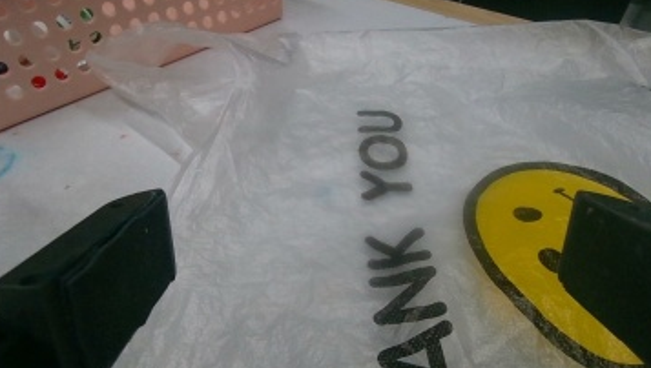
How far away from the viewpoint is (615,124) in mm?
215

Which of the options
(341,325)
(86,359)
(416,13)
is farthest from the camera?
(416,13)

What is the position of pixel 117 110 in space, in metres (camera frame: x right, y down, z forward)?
(-0.143, -0.051, 0.276)

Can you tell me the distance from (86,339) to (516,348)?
143mm

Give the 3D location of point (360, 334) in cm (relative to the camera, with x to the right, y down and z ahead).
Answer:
(1.4, 5.9, 15.3)

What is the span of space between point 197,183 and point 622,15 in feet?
5.28

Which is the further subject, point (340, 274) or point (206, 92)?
point (206, 92)

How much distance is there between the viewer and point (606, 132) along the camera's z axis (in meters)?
0.21

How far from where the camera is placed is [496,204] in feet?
0.64

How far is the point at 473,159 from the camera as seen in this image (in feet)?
0.74

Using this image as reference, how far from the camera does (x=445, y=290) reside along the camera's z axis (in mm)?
163

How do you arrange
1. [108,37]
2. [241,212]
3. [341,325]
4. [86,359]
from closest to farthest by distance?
[86,359] → [341,325] → [241,212] → [108,37]

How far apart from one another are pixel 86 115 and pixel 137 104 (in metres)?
0.03

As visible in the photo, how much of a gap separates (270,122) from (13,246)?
0.492ft

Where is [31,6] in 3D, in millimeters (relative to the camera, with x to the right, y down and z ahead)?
(-174, -106, 239)

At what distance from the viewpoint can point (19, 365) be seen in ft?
0.18

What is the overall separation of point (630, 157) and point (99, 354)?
24.0cm

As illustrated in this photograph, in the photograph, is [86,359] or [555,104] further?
[555,104]

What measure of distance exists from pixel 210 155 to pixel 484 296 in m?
0.17

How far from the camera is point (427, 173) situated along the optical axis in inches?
8.58

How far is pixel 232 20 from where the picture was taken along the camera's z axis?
0.35 metres

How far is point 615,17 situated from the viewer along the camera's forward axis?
131.5 centimetres

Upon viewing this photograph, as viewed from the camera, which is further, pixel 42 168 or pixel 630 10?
pixel 630 10
